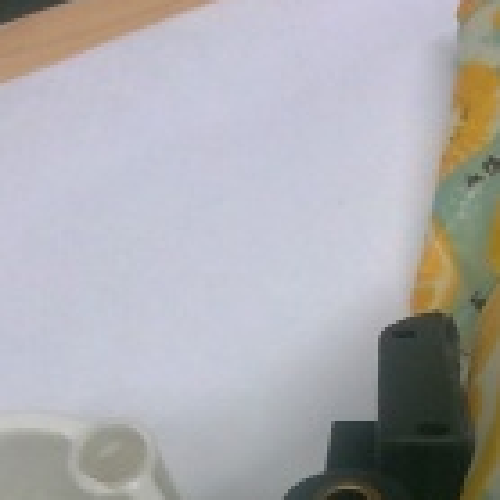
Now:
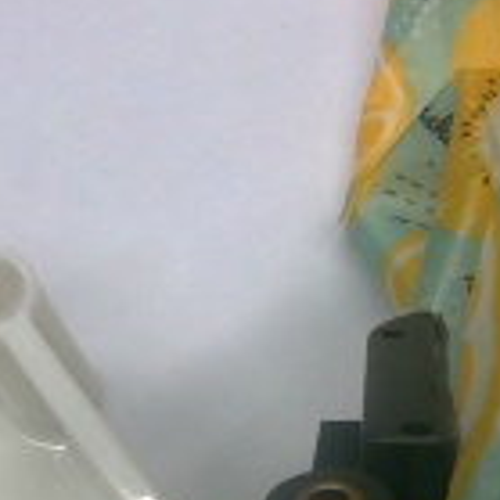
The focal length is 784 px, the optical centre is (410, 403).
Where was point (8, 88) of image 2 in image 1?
[110, 259]
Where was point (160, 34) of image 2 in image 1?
[235, 211]
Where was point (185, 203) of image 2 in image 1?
[258, 359]
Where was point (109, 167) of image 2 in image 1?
[194, 328]
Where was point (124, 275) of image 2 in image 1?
[207, 423]
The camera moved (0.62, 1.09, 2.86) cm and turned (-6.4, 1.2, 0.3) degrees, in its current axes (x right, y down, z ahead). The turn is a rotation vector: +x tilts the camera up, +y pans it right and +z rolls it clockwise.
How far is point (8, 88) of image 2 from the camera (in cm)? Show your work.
Match in image 1: (110, 259)
Lens distortion: small
Without the rotation = (110, 259) rotated by (6.4, -1.2, -0.3) degrees = (81, 166)
Shift in y = 166 − 88 = 78 px
Pixels from centre = 166 − 403 = -237 px
Depth = (focal length × move down − pixels from centre × move ahead) / shift = (784 × 1.09 − (-237) × 2.86) / 78 = (854.56 − (-677.82)) / 78 = 1532.38 / 78 = 19.6 cm
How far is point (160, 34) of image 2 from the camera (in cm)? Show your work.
Match in image 1: (235, 211)
Lens distortion: small
Without the rotation = (235, 211) rotated by (6.4, -1.2, -0.3) degrees = (210, 115)
Shift in y = 115 − 34 = 81 px
Pixels from centre = 115 − 403 = -288 px
Depth = (focal length × move down − pixels from centre × move ahead) / shift = (784 × 1.09 − (-288) × 2.86) / 81 = (854.56 − (-823.68)) / 81 = 1678.24 / 81 = 20.7 cm
